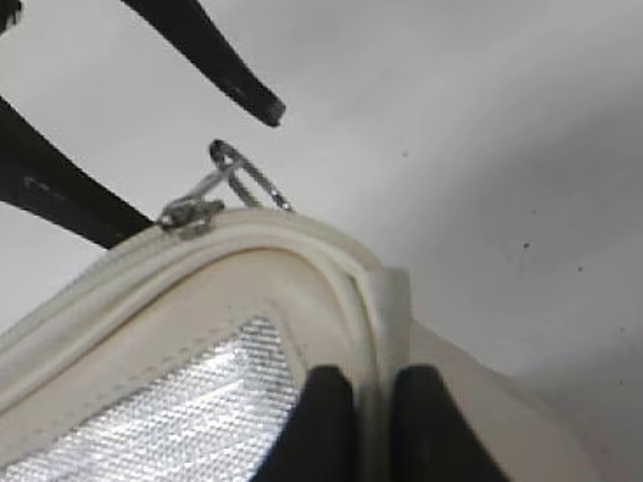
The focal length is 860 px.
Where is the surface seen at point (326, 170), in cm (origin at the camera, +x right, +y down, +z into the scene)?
(0.2, -2.5, 31.0)

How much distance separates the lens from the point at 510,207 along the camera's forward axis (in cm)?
26.5

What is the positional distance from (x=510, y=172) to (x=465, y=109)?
1.22 inches

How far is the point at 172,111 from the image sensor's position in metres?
0.370

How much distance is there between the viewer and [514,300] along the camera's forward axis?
0.254 meters

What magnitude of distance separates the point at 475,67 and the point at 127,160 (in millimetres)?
161

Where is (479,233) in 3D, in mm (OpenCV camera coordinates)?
(50, -2, 268)

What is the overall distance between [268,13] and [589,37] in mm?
139

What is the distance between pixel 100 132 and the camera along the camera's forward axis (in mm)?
391

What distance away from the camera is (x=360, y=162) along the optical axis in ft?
0.996

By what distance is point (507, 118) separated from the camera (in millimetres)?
277

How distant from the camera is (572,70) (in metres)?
0.270

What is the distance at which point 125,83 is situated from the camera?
394 millimetres

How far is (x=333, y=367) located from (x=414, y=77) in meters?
0.204

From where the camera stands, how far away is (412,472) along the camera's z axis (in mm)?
90

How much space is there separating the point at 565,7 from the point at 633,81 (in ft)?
0.128

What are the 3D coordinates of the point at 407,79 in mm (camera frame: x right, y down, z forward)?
(31, -57, 305)
